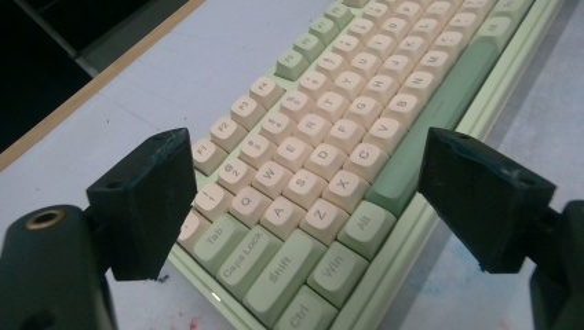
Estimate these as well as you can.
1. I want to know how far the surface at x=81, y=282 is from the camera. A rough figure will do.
0.05 m
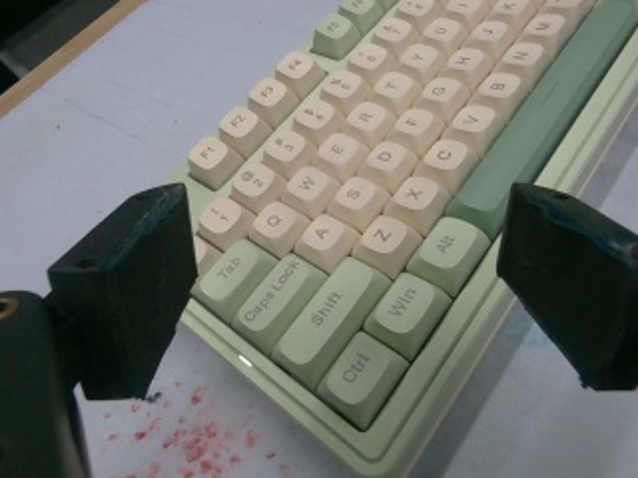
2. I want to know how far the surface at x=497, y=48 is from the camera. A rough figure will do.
0.17 m
